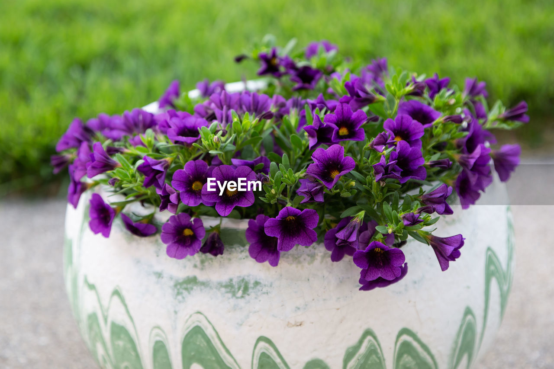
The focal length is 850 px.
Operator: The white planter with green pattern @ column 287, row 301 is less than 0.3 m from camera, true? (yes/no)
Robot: no
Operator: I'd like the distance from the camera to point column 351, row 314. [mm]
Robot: 512 mm
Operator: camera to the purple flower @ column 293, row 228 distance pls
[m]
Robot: 0.490 m
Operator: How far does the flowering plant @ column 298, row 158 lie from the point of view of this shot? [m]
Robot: 0.557 m
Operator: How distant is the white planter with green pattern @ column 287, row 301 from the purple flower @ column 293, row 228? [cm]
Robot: 4.9 cm
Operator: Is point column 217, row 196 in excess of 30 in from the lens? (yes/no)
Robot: no
